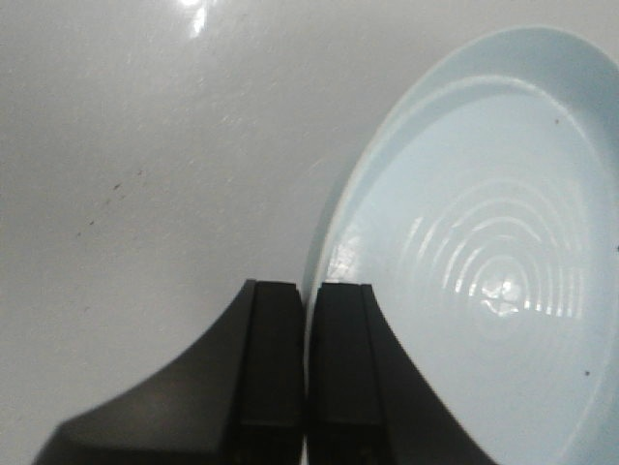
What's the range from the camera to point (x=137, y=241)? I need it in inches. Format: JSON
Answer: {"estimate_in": 8.2}
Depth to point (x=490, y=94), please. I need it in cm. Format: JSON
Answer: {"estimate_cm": 15.9}
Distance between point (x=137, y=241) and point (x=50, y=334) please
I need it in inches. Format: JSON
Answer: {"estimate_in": 2.0}
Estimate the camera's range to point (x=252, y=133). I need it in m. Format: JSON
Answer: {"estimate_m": 0.217}
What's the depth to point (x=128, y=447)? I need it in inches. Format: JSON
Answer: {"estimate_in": 2.4}
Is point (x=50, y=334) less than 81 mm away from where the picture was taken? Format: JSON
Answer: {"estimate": false}
